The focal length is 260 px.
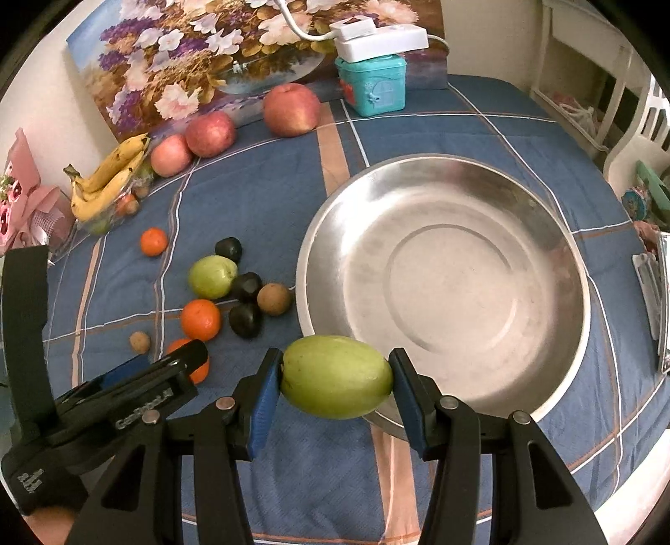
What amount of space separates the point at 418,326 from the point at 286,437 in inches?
5.12

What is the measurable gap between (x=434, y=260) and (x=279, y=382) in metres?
0.158

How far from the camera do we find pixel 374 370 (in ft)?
0.337

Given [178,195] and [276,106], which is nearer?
[276,106]

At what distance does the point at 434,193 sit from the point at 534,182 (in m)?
0.139

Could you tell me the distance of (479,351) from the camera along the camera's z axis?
16.7 centimetres

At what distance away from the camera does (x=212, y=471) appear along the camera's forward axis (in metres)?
0.047

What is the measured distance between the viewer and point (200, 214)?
10.73 inches

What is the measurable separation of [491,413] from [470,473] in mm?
124

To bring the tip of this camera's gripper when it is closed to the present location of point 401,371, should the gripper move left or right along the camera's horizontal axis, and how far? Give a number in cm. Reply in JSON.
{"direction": "right", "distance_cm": 2.6}

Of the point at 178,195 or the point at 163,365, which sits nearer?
the point at 163,365

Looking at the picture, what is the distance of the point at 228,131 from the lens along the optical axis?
0.300 meters

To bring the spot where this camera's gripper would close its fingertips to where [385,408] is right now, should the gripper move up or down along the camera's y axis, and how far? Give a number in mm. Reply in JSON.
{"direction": "down", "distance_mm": 37}

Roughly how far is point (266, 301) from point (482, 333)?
169 mm

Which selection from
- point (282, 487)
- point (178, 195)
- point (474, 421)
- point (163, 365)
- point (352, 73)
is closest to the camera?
point (474, 421)

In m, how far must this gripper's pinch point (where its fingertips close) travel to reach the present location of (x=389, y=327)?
0.071

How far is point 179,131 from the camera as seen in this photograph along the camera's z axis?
1.072 feet

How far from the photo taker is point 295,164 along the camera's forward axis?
0.267m

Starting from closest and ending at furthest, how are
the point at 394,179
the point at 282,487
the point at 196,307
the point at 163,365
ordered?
the point at 163,365
the point at 282,487
the point at 196,307
the point at 394,179

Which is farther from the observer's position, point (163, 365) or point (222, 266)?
point (222, 266)

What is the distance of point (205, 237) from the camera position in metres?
0.257

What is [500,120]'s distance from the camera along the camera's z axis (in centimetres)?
26.3

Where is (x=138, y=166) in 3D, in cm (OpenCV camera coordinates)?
(-31.5, -19.4, 28.8)

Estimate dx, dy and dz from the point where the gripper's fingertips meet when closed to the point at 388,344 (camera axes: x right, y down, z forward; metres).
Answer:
(0.039, 0.005, 0.052)

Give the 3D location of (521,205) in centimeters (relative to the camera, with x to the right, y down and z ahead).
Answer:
(17.3, -7.6, 18.3)

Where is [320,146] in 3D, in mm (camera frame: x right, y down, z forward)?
(-17, -168, 274)

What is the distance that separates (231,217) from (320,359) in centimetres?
21.6
